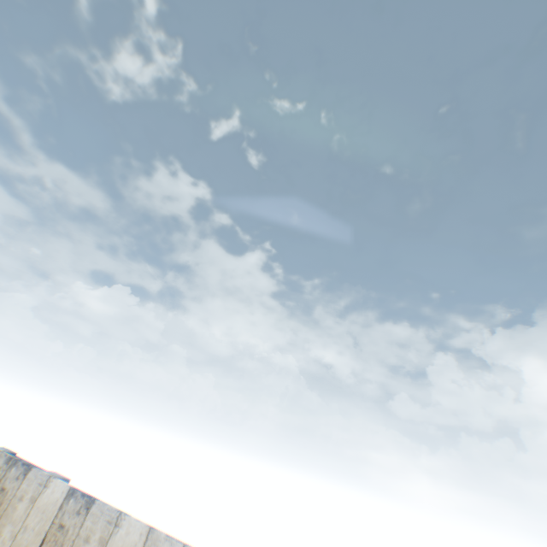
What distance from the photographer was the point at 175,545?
277 inches

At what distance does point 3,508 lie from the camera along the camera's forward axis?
9453mm

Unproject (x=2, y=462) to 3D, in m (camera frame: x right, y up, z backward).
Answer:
(-10.59, -7.41, -10.71)

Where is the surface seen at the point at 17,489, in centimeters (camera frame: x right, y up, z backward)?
(-911, -768, -973)

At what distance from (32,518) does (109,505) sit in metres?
3.05

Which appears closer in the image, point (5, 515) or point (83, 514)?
point (83, 514)

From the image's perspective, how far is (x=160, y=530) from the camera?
7.45 m

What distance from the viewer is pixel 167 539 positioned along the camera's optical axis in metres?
7.16

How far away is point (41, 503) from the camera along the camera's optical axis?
906 centimetres

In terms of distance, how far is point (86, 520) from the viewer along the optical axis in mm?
8203

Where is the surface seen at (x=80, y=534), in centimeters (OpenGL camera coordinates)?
(-565, -766, -802)

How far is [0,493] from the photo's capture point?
9883mm

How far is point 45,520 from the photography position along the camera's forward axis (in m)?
8.66

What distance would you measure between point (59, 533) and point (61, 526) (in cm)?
18

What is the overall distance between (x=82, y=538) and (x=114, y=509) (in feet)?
3.53

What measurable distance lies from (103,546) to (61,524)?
6.52 feet

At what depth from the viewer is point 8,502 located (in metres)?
9.53

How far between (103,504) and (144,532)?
186 centimetres

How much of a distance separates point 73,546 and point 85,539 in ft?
1.32
